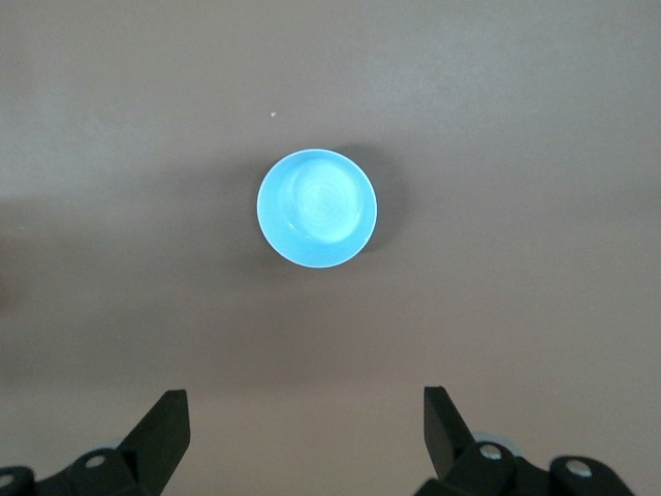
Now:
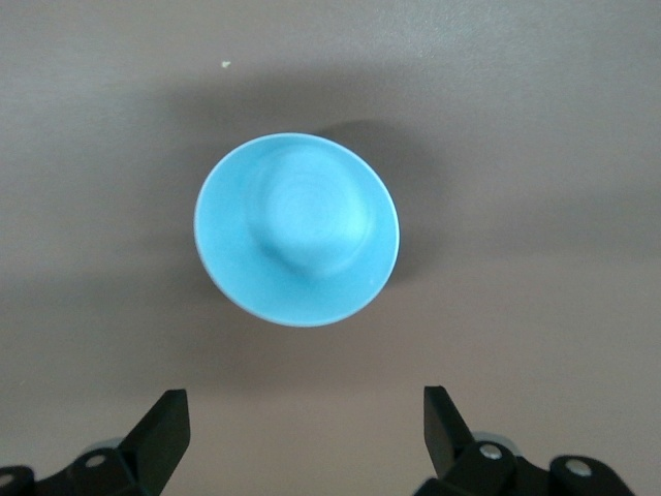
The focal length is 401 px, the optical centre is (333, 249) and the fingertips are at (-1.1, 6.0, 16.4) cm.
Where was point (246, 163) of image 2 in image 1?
[286, 170]
